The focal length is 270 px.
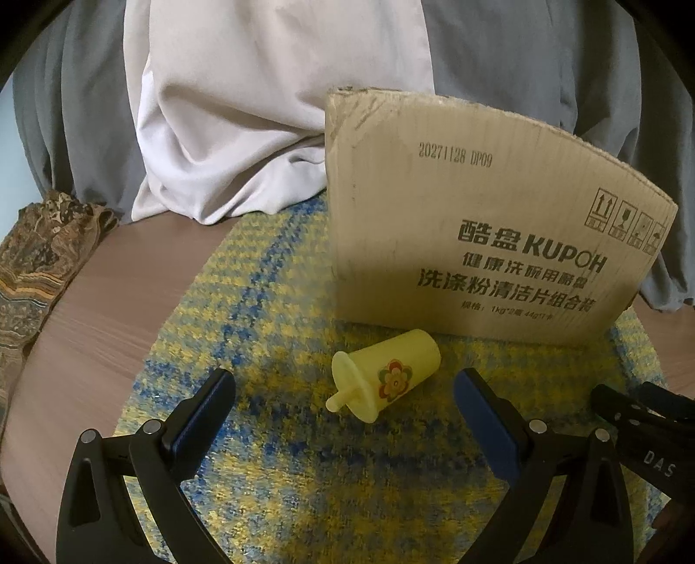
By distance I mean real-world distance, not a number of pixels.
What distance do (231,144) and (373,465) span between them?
14.50 inches

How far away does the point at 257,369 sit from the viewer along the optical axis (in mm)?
167

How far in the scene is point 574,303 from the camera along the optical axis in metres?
0.129

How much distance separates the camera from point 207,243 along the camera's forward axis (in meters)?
0.289

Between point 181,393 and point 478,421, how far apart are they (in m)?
0.178

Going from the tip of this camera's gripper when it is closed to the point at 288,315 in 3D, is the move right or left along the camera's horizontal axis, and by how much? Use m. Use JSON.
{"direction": "left", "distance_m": 0.043}

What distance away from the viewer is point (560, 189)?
88 millimetres

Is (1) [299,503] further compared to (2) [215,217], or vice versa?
(2) [215,217]

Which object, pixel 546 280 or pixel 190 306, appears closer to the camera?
pixel 546 280

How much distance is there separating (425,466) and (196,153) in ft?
1.275

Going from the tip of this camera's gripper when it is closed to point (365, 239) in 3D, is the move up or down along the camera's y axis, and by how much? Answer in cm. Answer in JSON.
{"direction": "up", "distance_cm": 6.3}

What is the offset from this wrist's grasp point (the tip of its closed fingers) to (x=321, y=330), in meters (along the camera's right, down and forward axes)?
(-0.017, -0.009, 0.060)

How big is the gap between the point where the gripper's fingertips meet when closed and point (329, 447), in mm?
50

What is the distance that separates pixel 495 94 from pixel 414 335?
35.0 centimetres

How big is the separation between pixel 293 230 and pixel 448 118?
227mm

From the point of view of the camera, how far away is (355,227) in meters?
0.132

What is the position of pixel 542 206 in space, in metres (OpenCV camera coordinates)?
(0.094, -0.042, 0.097)

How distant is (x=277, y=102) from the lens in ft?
0.858

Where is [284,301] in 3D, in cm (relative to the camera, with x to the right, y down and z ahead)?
(-4.9, 0.6, 21.2)

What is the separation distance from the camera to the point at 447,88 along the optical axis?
28.4 cm

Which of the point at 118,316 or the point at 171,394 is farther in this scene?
the point at 118,316

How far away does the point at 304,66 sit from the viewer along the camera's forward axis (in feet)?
0.800

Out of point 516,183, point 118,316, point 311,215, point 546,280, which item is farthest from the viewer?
point 311,215

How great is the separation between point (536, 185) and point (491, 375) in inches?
4.88

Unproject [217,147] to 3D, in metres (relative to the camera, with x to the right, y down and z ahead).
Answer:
(-0.165, -0.191, 0.281)

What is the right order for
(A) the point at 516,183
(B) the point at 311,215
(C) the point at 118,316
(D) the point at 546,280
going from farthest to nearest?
1. (B) the point at 311,215
2. (C) the point at 118,316
3. (D) the point at 546,280
4. (A) the point at 516,183

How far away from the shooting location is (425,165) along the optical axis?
10.2cm
